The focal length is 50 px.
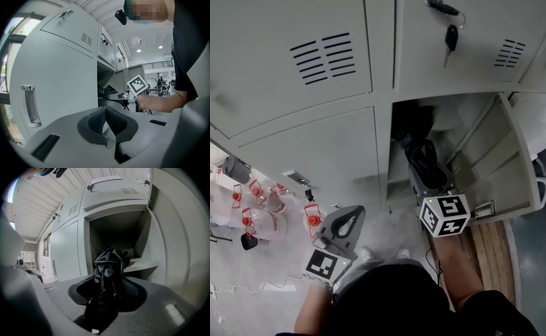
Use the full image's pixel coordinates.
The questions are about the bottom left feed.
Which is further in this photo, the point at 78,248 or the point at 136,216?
the point at 136,216

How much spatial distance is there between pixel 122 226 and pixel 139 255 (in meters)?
0.26

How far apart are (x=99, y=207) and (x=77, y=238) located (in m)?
0.14

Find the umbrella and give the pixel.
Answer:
[110, 266]

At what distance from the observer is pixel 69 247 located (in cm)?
17.5

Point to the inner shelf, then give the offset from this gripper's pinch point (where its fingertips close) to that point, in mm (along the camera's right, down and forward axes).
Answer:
(141, 263), offset (149, -4, 59)

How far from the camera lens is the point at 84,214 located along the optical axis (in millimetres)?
165

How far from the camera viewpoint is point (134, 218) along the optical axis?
0.24m

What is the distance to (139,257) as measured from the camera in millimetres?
334

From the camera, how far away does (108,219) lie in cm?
24.3

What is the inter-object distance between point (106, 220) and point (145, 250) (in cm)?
28.4

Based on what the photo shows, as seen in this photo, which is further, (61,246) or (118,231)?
(118,231)

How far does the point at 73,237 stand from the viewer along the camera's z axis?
6.74 inches

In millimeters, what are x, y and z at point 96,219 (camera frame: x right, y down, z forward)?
(-50, -165, 230)

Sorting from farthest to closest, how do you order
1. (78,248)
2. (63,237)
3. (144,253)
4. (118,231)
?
(118,231), (144,253), (63,237), (78,248)

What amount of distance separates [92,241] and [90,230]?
0.224ft

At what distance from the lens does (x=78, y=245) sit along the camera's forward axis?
0.533 feet

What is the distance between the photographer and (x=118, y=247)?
0.52 metres

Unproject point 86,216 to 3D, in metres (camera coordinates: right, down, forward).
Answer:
(-0.074, -0.134, 0.166)
